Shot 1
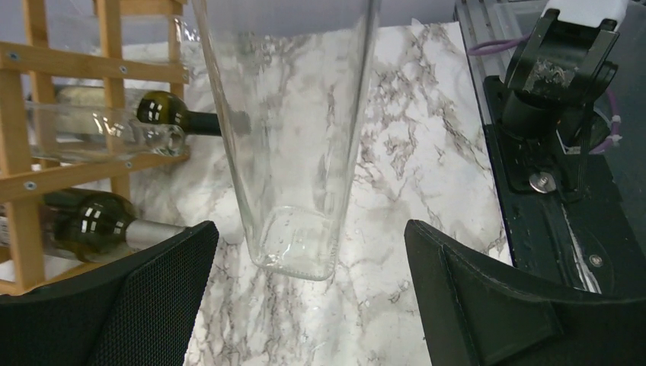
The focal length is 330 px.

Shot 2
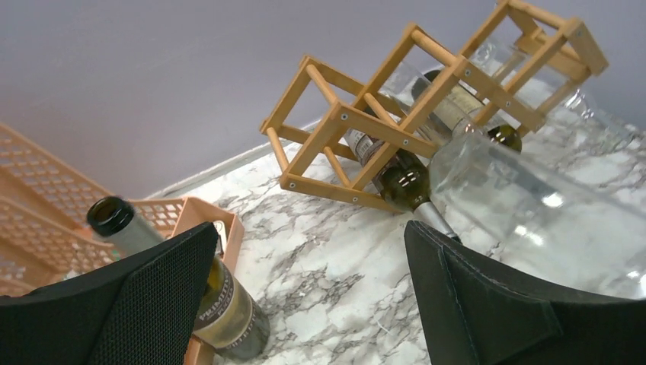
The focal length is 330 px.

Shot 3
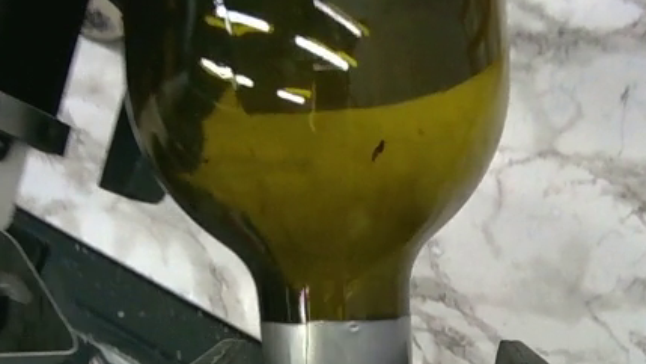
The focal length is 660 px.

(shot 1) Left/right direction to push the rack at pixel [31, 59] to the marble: right.
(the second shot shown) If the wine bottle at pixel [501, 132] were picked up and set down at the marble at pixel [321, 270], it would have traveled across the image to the left.
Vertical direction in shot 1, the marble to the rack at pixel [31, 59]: up.
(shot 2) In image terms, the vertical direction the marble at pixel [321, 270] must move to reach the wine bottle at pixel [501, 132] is up.
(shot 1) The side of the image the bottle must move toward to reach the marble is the right.
